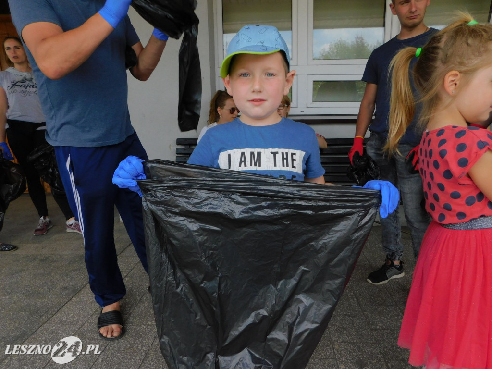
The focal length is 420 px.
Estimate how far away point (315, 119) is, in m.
3.335
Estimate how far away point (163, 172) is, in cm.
125.6
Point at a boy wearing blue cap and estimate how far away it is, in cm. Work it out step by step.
Location: (260, 114)
Edges: (248, 25), (269, 174)
Apparent size = √((269 − 248)² + (174 − 25)²) = 150 px
Actual size ≈ 49.9 cm
Distance = focal length × actual size / apparent size = 420 × 49.9 / 150 = 139.7 cm
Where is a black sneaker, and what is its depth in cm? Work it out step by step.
Location: (386, 273)
Edges: (367, 280), (402, 267)
Apparent size = √((402 − 367)² + (280 − 267)²) = 37 px
Actual size ≈ 20.5 cm
Distance = focal length × actual size / apparent size = 420 × 20.5 / 37 = 232.7 cm
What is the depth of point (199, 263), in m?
1.160
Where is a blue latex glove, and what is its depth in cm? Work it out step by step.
Location: (385, 196)
Edges: (375, 179), (394, 210)
Apparent size = √((394 − 375)² + (210 − 179)²) = 36 px
Actual size ≈ 9.9 cm
Distance = focal length × actual size / apparent size = 420 × 9.9 / 36 = 115.5 cm
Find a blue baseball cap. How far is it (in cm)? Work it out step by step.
Location: (254, 44)
Edges: (222, 62), (280, 35)
Apparent size = √((280 − 222)² + (62 − 35)²) = 64 px
Actual size ≈ 19.8 cm
Distance = focal length × actual size / apparent size = 420 × 19.8 / 64 = 129.9 cm
